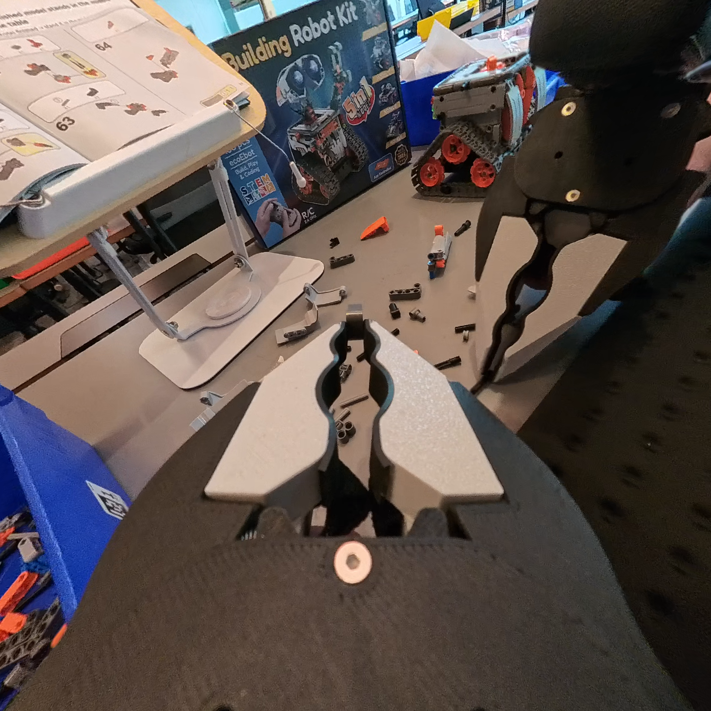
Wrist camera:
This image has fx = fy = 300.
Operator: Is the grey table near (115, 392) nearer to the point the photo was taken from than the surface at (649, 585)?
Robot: no
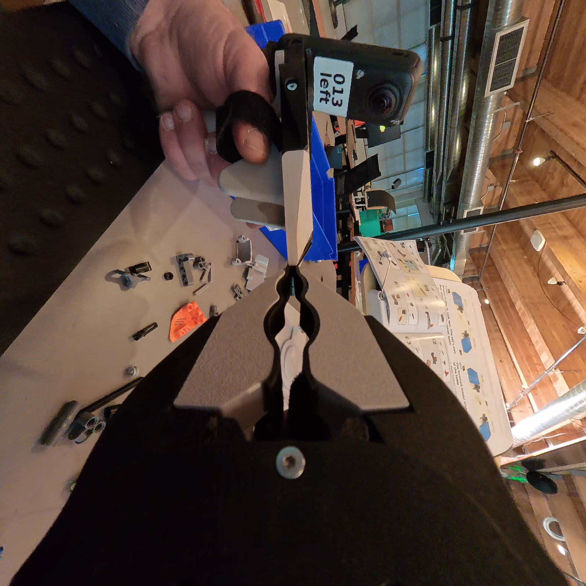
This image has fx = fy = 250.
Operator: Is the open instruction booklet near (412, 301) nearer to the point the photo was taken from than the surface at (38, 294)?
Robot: no
